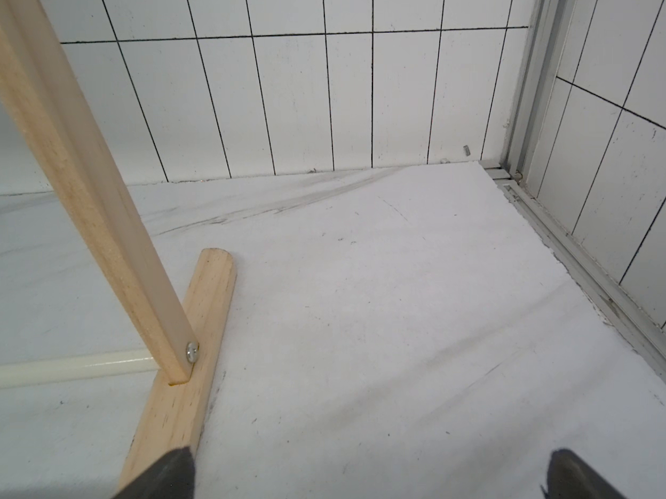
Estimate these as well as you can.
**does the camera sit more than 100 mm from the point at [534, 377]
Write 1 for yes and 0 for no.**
1

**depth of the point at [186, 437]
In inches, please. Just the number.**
7.2

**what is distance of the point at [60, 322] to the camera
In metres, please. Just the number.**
0.274

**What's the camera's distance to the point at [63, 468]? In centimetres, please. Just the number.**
19.2

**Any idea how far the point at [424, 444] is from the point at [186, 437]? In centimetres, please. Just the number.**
12.0

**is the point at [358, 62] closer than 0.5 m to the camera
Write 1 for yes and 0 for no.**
1

